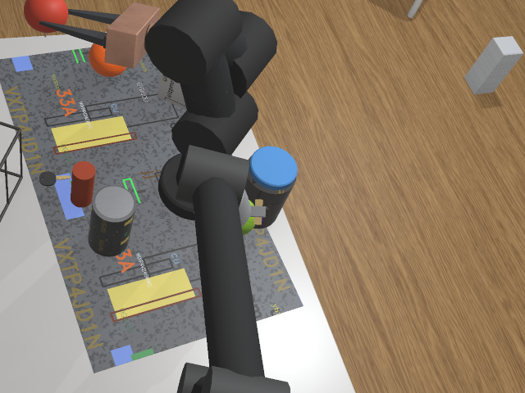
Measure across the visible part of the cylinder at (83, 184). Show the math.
Actual size ≈ 3.4 cm
Edges: (71, 183), (92, 185)
Size in pixels = √((92 - 71)² + (185 - 183)²) = 21 px
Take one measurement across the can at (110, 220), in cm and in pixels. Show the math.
Actual size ≈ 6.3 cm
Edges: (91, 217), (132, 225)
Size in pixels = √((132 - 91)² + (225 - 217)²) = 42 px
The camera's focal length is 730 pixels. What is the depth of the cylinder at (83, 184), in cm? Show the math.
Distance from the camera = focal length · actual size / size in pixels = 730 · 3.4 / 21 = 118.2 cm
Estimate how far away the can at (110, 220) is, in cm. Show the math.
Distance from the camera = focal length · actual size / size in pixels = 730 · 6.3 / 42 = 109.5 cm
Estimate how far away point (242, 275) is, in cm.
78.5
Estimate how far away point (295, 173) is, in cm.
120.2
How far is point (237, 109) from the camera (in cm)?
111.5
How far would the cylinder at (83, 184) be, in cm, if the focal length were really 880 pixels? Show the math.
Distance from the camera = focal length · actual size / size in pixels = 880 · 3.4 / 21 = 142.5 cm
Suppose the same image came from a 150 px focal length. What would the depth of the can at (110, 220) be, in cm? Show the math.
Distance from the camera = focal length · actual size / size in pixels = 150 · 6.3 / 42 = 22.5 cm
